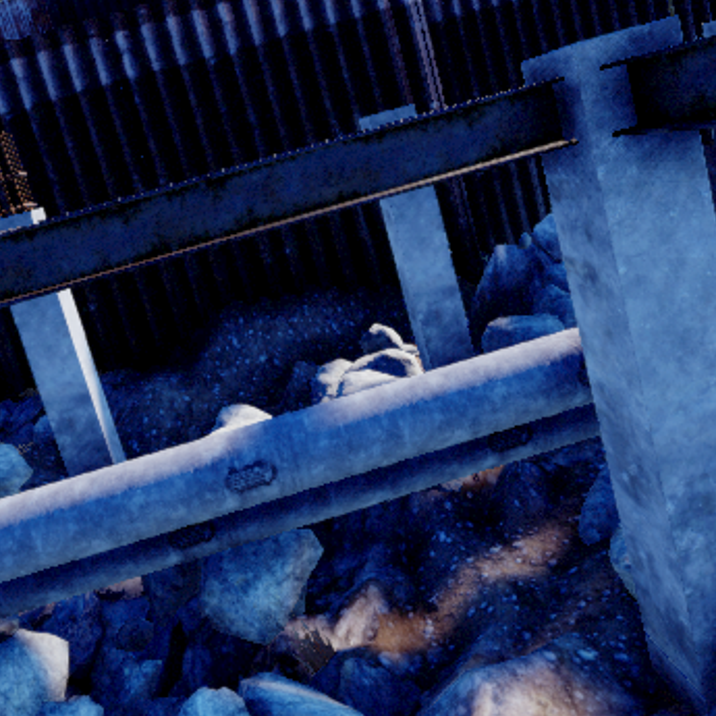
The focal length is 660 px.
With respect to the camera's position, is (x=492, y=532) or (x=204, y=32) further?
(x=204, y=32)

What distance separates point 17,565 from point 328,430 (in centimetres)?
289

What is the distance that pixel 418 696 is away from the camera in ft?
21.2

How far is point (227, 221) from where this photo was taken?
141 inches

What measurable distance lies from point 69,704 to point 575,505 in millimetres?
5370

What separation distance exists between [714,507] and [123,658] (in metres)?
5.78

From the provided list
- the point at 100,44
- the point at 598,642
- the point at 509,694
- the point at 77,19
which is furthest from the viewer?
the point at 77,19

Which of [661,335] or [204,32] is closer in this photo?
[661,335]

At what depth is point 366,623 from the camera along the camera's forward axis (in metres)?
7.24

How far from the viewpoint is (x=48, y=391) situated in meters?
8.29

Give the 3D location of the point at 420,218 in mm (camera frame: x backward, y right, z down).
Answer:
(-8614, 786, -1860)

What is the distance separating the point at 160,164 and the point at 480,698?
33.3 ft

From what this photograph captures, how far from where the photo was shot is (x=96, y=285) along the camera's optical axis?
41.2 feet

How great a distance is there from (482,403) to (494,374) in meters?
0.29

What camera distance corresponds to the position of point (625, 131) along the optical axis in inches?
137

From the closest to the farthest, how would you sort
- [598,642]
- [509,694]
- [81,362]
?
[509,694] → [598,642] → [81,362]

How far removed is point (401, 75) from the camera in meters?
12.5

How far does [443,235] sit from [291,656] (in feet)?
16.8

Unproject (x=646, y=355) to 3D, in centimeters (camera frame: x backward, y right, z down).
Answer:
(-400, 160, -6)

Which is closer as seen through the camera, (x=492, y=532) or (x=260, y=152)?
(x=492, y=532)

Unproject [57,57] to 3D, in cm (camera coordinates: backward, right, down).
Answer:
(-1121, -567, -567)

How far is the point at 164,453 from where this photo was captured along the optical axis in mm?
6034

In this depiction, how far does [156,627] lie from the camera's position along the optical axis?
7564mm
